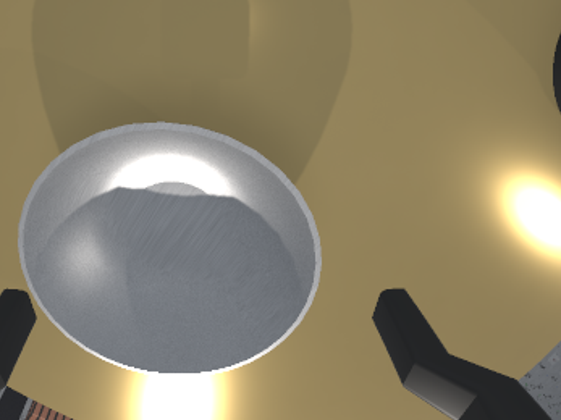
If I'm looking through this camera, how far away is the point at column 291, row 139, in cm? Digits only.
21.3
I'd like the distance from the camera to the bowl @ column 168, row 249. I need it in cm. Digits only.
22.8
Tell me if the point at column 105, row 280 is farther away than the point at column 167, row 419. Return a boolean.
False
